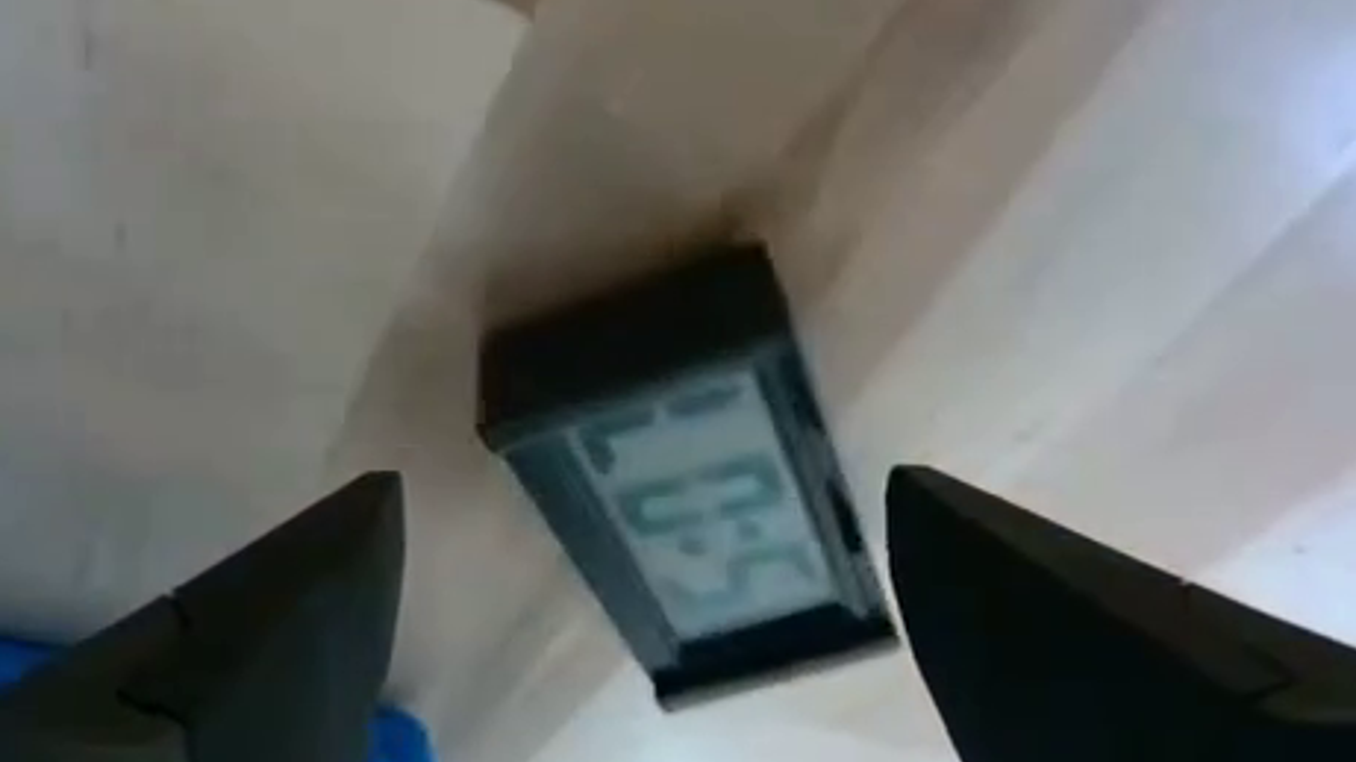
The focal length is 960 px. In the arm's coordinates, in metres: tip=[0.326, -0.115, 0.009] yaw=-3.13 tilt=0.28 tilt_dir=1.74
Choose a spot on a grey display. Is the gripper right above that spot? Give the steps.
Grey display: at (686, 513)
Spot straight below the gripper: (661, 488)
Gap right in the picture ≈ 0.004 m
Gap up in the picture ≈ -0.005 m
Picture right, in the arm's axes = (cos(yaw), sin(yaw)) = (cos(-3.13), sin(-3.13)) = (-1.000, -0.012)
Picture up, in the arm's axes = (-sin(yaw), cos(yaw)) = (0.012, -1.000)
Move = gap right × picture right + gap up × picture up = 0.004 × (-1.000, -0.012) + (-0.005) × (0.012, -1.000) = (-0.004, 0.005) m
New position = tip + move = (0.326, -0.115) + (-0.004, 0.005) = (0.322, -0.110) m
Distance to move = √((-0.004)² + 0.005²) = 0.006 m
Lined up (within 0.02 m)? 0.006 < 0.02, so yes
